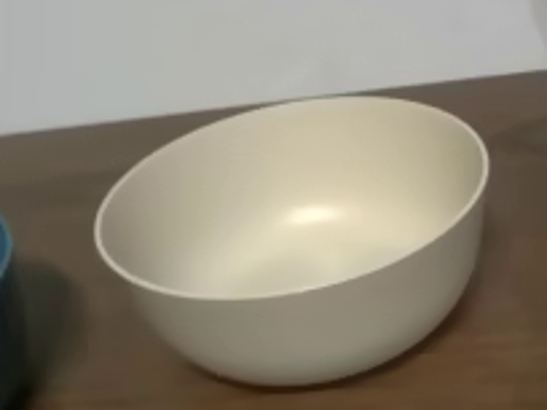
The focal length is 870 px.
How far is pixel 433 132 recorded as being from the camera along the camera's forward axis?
39.0cm

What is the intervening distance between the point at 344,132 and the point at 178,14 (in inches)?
8.38

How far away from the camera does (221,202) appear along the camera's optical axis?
428mm

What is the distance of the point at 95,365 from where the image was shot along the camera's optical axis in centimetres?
40.1

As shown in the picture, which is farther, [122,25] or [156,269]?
[122,25]

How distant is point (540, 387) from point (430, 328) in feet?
0.164

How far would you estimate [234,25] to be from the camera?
59.8 cm

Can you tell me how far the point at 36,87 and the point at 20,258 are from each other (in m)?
0.184

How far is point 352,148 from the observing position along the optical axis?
0.430m

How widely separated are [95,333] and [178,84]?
24.8cm

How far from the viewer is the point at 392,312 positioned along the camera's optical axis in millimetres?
326

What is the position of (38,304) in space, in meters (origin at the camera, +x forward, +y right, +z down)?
(0.455, -0.109, 0.048)

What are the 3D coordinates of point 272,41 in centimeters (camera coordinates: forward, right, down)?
(59.9, 0.2, -10.9)

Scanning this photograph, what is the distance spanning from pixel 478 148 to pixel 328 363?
0.106 metres

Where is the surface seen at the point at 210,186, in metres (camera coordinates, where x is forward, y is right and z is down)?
(0.426, -0.027, -0.009)

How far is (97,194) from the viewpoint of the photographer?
0.551 m

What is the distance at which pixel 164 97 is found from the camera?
2.078 ft

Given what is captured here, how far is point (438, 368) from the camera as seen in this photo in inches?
13.70

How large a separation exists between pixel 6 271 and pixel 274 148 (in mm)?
136
